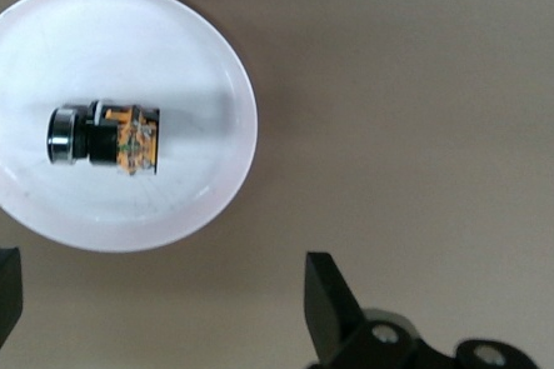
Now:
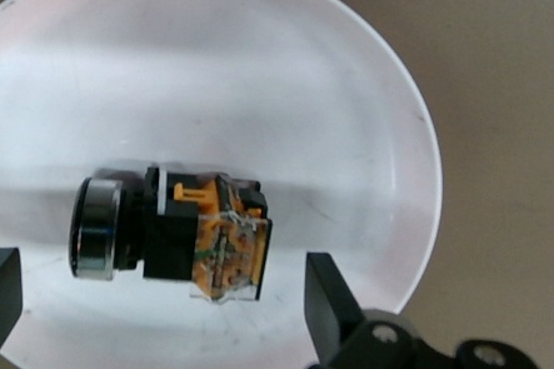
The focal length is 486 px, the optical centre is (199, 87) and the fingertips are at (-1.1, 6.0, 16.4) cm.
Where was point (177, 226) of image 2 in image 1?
[106, 132]
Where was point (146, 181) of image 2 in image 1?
[90, 108]
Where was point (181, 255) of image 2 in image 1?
[110, 149]
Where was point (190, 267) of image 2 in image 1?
[115, 154]
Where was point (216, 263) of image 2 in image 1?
[130, 152]
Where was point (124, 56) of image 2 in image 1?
[75, 39]
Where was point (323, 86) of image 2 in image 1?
[191, 51]
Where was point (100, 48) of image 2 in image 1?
[60, 34]
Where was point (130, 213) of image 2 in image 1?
[80, 126]
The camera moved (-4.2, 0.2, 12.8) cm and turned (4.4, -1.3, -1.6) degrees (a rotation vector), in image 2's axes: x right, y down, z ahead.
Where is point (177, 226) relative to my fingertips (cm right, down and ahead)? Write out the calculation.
Match in image 1: (106, 132)
Lens distortion: small
Corrected for the turn = (106, 132) rotated by (-4.4, 1.3, 1.6) degrees = (115, 167)
Parallax in x = 115 - 177 = -62 px
Pixels from centre = 115 - 199 = -84 px
Depth = (focal length × move right - pixels from centre × move ahead) / parallax = (486 × (-4.2) - (-84) × 12.8) / (-62) = (-2041.2 - (-1075.2)) / (-62) = -966 / (-62) = 15.6 cm
Right of the camera = (x - centre x) × depth / focal length = (177 - 199) × 15.6 / 486 = -0.7 cm
Down from the camera = (y - centre y) × depth / focal length = (226 - 87) × 15.6 / 486 = 4.5 cm
From the fingertips = (right, down, depth) - fingertips = (-0.7, 4.5, 15.6) - (-1.1, 6.0, 16.4) = (0.4, -1.5, -0.8) cm
Between the fingers? maybe
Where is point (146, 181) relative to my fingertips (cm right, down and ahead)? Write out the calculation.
Match in image 1: (90, 108)
Lens distortion: small
Corrected for the turn = (90, 108) rotated by (-4.4, 1.3, 1.6) degrees = (100, 142)
Parallax in x = 100 - 146 = -46 px
Pixels from centre = 100 - 199 = -99 px
Depth = (focal length × move right - pixels from centre × move ahead) / parallax = (486 × (-4.2) - (-99) × 12.8) / (-46) = (-2041.2 - (-1267.2)) / (-46) = -774 / (-46) = 16.8 cm
Right of the camera = (x - centre x) × depth / focal length = (146 - 199) × 16.8 / 486 = -1.8 cm
Down from the camera = (y - centre y) × depth / focal length = (181 - 87) × 16.8 / 486 = 3.2 cm
From the fingertips = (right, down, depth) - fingertips = (-1.8, 3.2, 16.8) - (-1.1, 6.0, 16.4) = (-0.7, -2.8, 0.4) cm
Between the fingers? no
